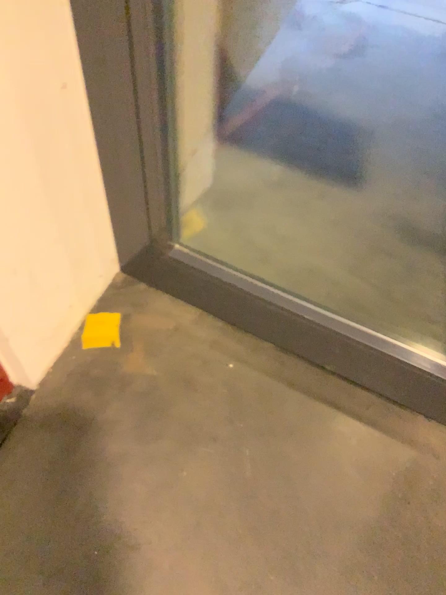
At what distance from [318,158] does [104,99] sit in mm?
1163

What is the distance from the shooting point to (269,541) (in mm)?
1171

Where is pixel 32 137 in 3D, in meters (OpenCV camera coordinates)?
(-0.39, -0.32, 1.03)

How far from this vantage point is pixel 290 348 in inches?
57.8

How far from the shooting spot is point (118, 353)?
1.47 meters

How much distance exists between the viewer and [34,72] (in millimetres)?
978

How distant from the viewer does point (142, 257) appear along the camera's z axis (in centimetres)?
155

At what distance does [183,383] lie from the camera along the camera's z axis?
1.42 meters

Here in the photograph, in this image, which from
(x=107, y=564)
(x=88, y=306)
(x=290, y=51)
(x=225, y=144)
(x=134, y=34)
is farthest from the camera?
(x=290, y=51)

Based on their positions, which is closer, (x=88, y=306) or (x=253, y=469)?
(x=253, y=469)

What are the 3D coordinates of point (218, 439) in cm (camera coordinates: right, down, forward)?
(-1, 39, 132)

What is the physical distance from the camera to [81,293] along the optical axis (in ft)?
4.80

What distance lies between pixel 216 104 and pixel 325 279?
0.76m

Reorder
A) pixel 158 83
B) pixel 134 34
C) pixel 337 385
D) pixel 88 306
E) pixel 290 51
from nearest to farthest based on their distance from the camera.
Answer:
pixel 134 34
pixel 158 83
pixel 337 385
pixel 88 306
pixel 290 51

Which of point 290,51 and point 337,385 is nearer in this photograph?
point 337,385

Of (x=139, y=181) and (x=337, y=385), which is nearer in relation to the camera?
(x=139, y=181)

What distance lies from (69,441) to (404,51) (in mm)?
2575

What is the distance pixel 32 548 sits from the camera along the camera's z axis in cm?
114

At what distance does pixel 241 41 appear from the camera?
230 cm

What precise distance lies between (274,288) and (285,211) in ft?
1.95

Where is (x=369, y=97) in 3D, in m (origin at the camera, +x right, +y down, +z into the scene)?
(0.70, -0.92, 2.39)

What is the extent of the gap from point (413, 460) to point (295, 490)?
0.33 metres

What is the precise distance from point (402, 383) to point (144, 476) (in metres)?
0.72
